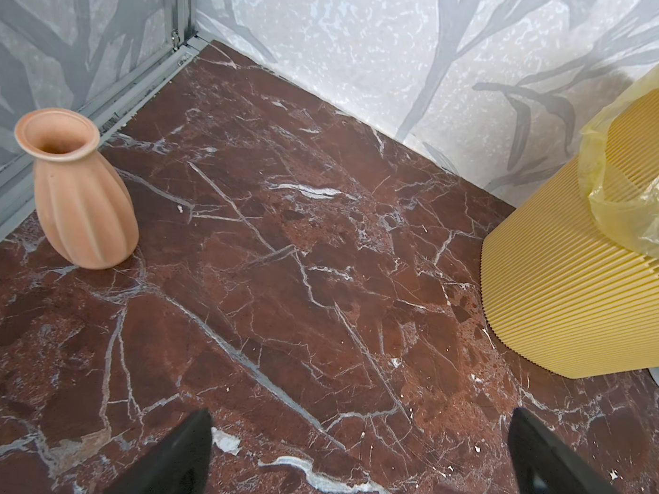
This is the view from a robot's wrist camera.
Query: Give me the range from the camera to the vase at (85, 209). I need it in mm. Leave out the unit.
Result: 218
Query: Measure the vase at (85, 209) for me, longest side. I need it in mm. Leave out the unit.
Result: 121
